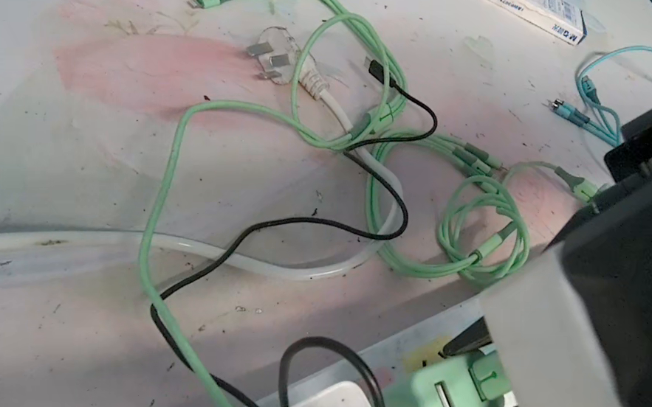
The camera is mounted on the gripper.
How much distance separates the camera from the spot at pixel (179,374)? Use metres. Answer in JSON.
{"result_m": 0.242}
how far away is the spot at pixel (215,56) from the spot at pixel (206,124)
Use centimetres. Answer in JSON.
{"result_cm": 5.9}
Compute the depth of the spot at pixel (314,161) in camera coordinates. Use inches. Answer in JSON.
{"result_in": 13.3}
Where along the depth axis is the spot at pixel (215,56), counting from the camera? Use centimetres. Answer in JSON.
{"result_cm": 36.7}
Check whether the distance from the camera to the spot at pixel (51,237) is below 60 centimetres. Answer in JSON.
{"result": true}
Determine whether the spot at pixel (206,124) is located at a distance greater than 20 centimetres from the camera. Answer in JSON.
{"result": true}
